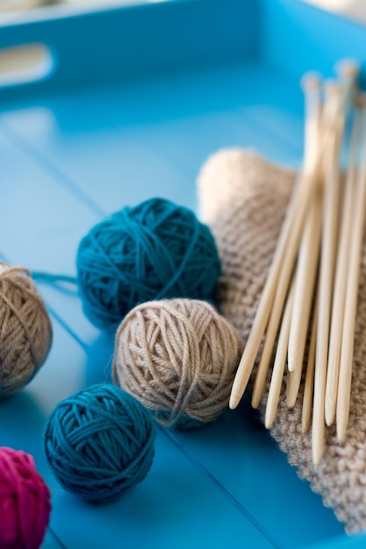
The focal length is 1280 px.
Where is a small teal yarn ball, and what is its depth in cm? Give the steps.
Position in the image: (145, 260)
Endpoints: (80, 284), (211, 235)
Apparent span = √((211 − 80)² + (284 − 235)²) = 140 px
Actual span ≈ 7.6 cm
Depth = focal length × actual span / apparent span = 1280 × 7.6 / 140 = 69.5 cm
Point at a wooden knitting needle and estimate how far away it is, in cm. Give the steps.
Position in the image: (326, 264)
Endpoints: (315, 461), (336, 85)
Apparent span = √((336 − 315)² + (461 − 85)²) = 377 px
Actual span ≈ 21.7 cm
Depth = focal length × actual span / apparent span = 1280 × 21.7 / 377 = 73.7 cm
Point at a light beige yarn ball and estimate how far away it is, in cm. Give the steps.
Position in the image: (177, 360)
Endpoints: (137, 306), (218, 415)
Apparent span = √((218 − 137)² + (415 − 306)²) = 136 px
Actual span ≈ 6.9 cm
Depth = focal length × actual span / apparent span = 1280 × 6.9 / 136 = 64.9 cm
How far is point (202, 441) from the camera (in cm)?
66.8
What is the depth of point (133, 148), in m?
0.922
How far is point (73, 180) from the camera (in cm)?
87.7
